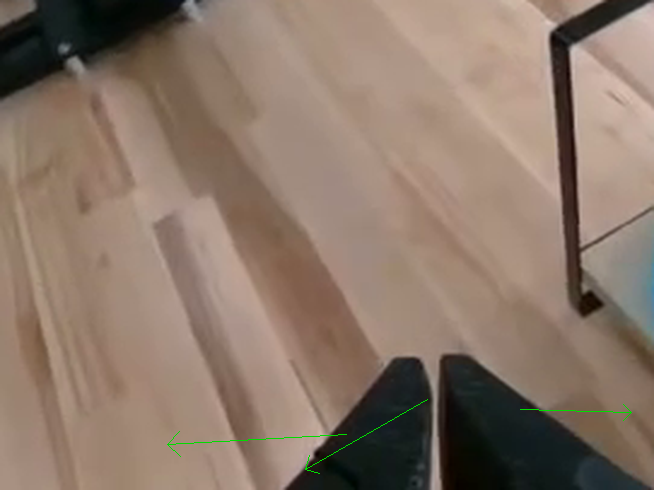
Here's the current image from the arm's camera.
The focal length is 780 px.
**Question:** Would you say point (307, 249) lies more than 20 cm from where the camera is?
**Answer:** yes

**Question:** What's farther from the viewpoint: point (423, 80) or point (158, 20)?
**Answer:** Point (158, 20), it's more distant.

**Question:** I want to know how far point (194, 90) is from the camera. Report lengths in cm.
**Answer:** Looks like 61.1 cm.

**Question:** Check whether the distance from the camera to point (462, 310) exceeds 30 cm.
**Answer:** yes

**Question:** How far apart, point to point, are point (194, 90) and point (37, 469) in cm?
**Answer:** That's roughly 30.4 cm.

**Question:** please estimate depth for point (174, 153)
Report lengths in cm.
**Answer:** I'd estimate 57.1 cm.

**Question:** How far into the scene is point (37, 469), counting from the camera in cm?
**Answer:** 44.0 cm, roughly.

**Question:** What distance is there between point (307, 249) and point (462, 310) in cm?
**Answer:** Around 10.7 cm, point to point.

